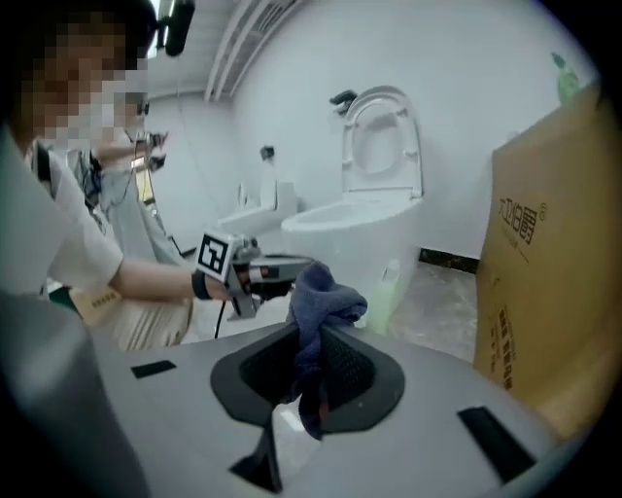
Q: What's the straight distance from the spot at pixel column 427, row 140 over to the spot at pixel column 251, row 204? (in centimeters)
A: 182.0 cm.
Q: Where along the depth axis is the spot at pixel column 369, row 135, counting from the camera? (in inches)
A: 22.5 in.
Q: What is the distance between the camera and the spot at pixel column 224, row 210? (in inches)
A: 82.8 in.
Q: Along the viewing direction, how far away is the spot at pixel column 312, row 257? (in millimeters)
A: 307 mm.
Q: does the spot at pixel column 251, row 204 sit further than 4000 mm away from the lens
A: No.
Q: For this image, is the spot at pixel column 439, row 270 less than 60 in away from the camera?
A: Yes.
